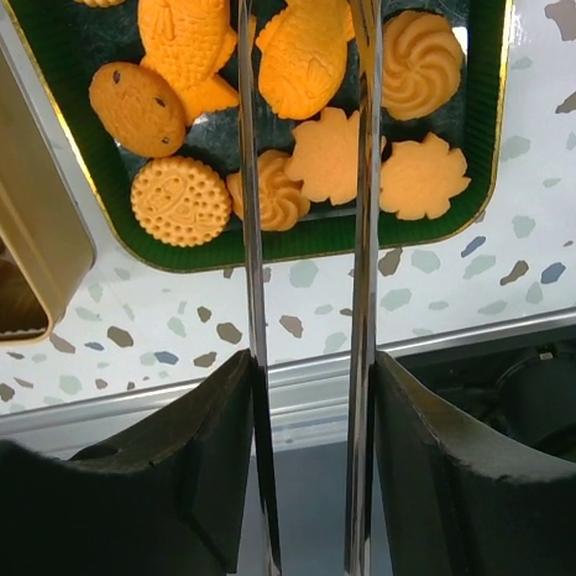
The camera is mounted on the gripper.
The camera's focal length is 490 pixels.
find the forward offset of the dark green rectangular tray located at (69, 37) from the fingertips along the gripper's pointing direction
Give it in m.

About 0.127 m, forward only.

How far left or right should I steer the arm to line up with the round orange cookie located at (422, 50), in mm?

For the round orange cookie located at (422, 50): 42 mm to the right.

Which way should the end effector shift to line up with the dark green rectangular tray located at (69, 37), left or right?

That's left.

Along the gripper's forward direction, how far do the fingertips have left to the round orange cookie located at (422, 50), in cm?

Close to 11.7 cm.

